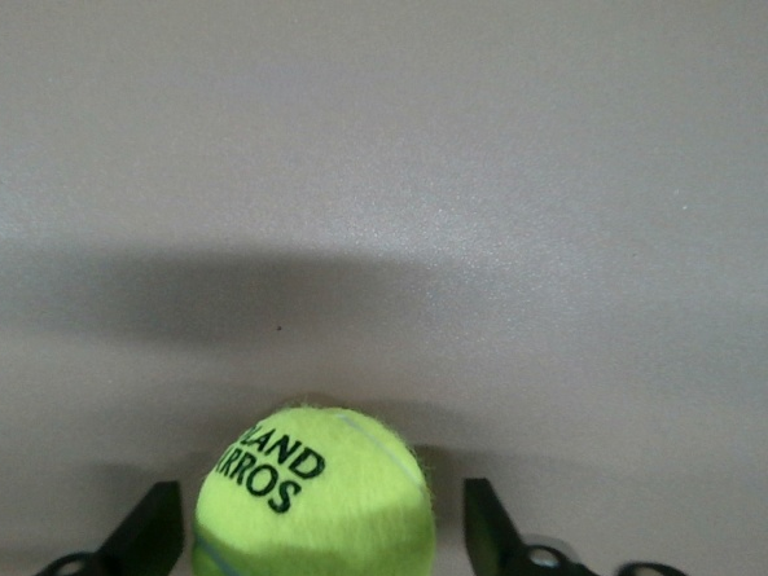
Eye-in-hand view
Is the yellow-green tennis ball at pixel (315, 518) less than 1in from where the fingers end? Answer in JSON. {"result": false}
